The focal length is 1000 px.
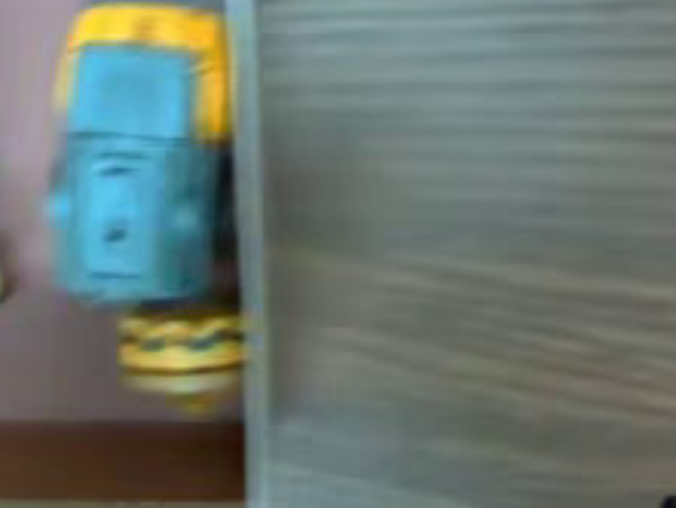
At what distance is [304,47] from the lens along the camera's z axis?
0.363m

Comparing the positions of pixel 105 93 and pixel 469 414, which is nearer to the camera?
pixel 105 93

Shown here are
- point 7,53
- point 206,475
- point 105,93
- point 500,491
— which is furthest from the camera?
point 500,491

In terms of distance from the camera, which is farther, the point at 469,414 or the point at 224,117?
the point at 469,414

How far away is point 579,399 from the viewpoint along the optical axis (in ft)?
1.257

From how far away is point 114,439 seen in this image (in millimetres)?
370

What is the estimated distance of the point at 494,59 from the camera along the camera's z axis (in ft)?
1.199

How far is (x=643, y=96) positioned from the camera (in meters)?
0.369

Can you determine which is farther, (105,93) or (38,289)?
(38,289)

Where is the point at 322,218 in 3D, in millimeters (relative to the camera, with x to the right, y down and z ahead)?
(-7, -13, 372)

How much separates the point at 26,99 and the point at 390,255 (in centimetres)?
14.9

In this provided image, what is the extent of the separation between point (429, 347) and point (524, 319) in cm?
3.5

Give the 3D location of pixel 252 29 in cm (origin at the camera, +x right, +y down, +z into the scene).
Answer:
(-2.5, -6.3, 27.6)

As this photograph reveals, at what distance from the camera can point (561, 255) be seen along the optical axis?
37.6cm

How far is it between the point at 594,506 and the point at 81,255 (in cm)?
21.0

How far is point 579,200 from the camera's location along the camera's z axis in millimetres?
373

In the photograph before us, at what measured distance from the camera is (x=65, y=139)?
1.001 feet

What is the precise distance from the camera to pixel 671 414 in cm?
38.5

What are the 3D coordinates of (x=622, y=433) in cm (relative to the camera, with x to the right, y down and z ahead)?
(9.9, 6.3, 38.5)

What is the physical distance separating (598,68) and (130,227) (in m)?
0.176

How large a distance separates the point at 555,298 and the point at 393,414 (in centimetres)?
7.2

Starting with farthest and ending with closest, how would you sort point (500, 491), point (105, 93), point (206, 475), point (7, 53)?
point (500, 491), point (7, 53), point (206, 475), point (105, 93)

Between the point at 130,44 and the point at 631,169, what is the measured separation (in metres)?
0.183
